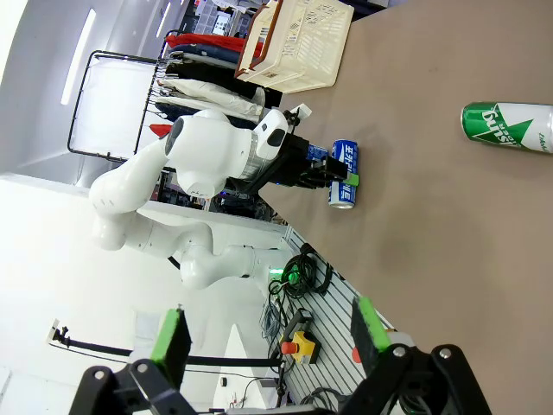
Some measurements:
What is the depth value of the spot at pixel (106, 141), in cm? 247.0 cm.
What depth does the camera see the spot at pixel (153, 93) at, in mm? 1992 mm.
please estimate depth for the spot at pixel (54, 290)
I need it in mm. 1814 mm.
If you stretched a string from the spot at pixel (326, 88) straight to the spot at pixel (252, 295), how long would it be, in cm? 189.2 cm.
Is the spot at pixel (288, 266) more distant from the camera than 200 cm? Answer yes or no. No.
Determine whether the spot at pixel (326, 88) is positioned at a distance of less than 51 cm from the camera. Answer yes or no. No.
